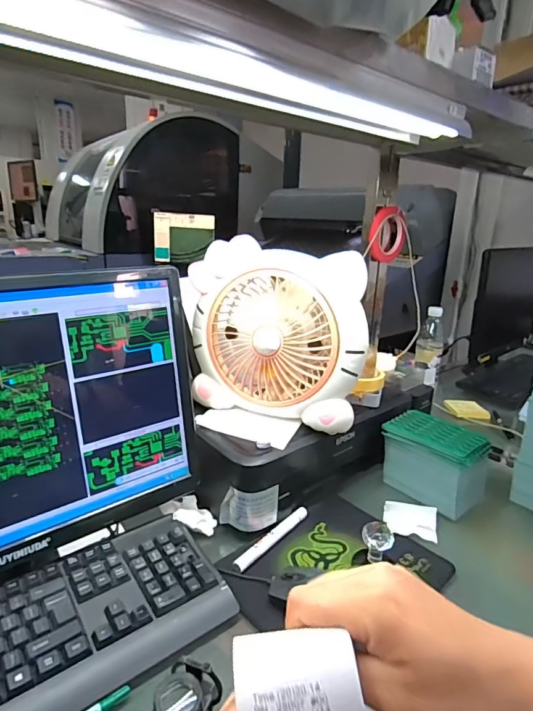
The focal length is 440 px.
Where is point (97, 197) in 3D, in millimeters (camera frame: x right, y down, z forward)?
(-975, -911, 2530)

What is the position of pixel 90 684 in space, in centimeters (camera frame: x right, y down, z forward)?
(-15.8, 29.5, 39.2)

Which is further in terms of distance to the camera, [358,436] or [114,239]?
[114,239]

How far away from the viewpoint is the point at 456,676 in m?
0.198

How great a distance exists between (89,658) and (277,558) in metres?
0.239

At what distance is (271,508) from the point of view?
598 millimetres

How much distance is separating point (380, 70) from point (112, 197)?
2.390m

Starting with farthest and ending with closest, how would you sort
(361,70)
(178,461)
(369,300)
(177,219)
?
(177,219), (369,300), (178,461), (361,70)

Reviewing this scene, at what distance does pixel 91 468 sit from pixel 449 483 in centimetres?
49.3

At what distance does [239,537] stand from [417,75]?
2.025 feet

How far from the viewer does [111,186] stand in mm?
2555

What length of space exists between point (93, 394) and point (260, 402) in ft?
1.478

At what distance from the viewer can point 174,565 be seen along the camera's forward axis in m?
0.507

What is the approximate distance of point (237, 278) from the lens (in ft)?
2.063

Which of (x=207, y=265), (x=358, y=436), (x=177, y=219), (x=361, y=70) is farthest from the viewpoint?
(x=177, y=219)

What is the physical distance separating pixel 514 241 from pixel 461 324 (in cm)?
37.1

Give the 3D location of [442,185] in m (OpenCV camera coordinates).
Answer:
(0.715, -0.690, 1.776)

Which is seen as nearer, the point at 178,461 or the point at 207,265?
the point at 178,461

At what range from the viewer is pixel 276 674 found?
0.204 m

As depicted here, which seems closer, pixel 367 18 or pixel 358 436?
pixel 367 18

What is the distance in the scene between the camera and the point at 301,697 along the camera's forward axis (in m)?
0.198

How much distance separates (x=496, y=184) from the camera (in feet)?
5.400

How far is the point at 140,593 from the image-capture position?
0.469 meters
